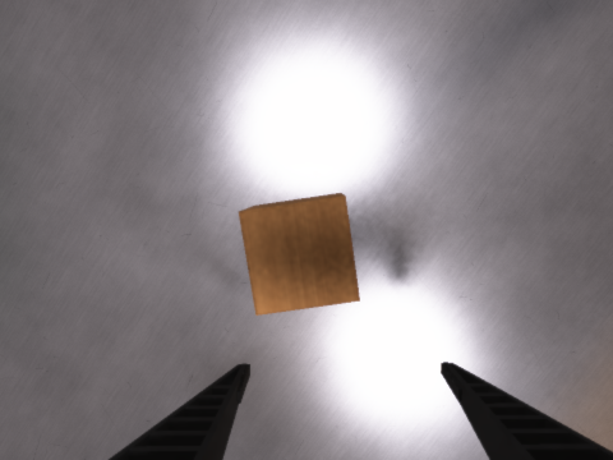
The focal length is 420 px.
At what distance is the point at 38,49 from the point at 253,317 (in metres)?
0.17

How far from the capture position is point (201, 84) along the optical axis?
0.21 metres

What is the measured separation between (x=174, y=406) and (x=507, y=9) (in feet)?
0.87

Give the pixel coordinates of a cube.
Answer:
(299, 253)

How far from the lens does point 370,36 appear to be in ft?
0.67

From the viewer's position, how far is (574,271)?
0.22 meters

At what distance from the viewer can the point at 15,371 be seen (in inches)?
9.16

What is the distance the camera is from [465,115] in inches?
8.20

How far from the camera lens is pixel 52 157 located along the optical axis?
0.22 metres

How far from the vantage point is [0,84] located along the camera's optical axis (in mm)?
214

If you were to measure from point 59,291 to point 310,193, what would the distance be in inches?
5.69

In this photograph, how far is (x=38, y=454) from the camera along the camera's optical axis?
0.24 meters

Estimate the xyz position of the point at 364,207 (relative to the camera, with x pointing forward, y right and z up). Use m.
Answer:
(0.215, 0.030, 0.011)

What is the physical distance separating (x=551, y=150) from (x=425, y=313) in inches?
4.06

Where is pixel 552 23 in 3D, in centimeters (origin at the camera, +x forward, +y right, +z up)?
(20.2, 11.8, 9.9)
